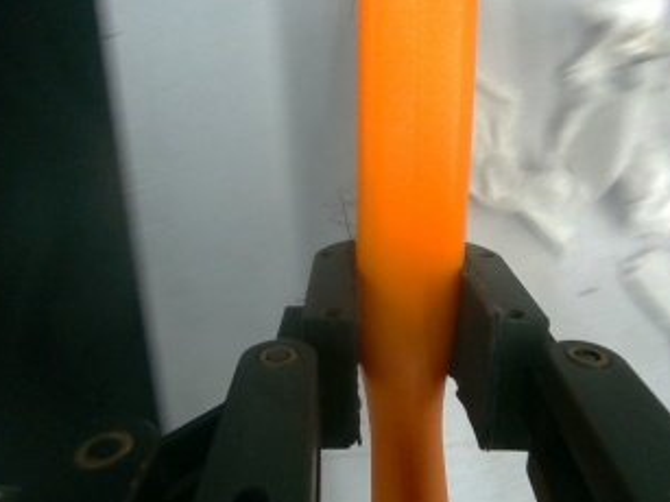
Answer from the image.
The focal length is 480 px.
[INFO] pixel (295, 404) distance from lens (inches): 2.4
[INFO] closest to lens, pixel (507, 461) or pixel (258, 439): pixel (258, 439)
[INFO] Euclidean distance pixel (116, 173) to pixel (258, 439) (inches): 5.3
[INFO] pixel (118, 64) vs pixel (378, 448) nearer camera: pixel (378, 448)
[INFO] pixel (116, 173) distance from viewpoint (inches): 6.4
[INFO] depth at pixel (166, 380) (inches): 6.7
